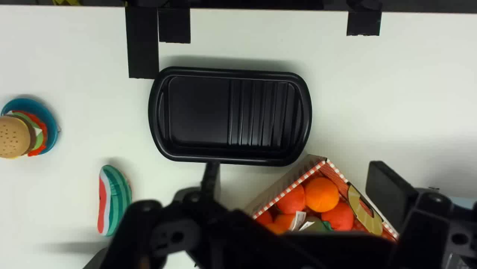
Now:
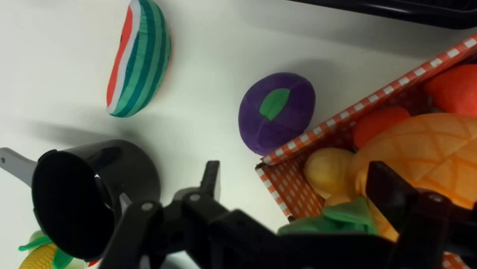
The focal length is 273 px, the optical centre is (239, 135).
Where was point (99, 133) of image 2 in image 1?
[95, 241]
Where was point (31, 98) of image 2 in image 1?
[40, 229]
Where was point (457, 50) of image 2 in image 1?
[266, 207]
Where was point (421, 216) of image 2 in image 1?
on the gripper
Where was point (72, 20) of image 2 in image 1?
[59, 180]
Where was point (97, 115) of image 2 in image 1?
[91, 231]
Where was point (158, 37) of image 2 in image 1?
[123, 191]
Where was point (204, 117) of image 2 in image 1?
hidden
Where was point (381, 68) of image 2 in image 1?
[253, 180]
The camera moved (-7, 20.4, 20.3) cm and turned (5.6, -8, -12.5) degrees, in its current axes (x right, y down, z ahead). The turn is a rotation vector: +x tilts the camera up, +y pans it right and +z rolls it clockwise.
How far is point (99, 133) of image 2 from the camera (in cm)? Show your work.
Same point in image 1: (95, 241)
Lens distortion: small
With the camera's turn undone = (95, 241) rotated by (-5.6, 8, 12.5) degrees = (115, 235)
Disparity in y = 235 - 133 = 102 px
Pixels from centre = 235 - 135 = 100 px
Depth = (focal length · move down - pixels from centre · move ahead) / disparity = (273 · 20.4 - 100 · 20.3) / 102 = (5569.2 - 2030) / 102 = 3539.2 / 102 = 34.7 cm
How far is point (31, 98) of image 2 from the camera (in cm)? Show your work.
Same point in image 1: (40, 229)
Lens distortion: small
With the camera's turn undone = (40, 229) rotated by (-5.6, 8, 12.5) degrees = (72, 210)
Disparity in y = 210 - 98 = 112 px
Pixels from centre = 210 - 135 = 75 px
Depth = (focal length · move down - pixels from centre · move ahead) / disparity = (273 · 20.4 - 75 · 20.3) / 112 = (5569.2 - 1522.5) / 112 = 4046.7 / 112 = 36.1 cm
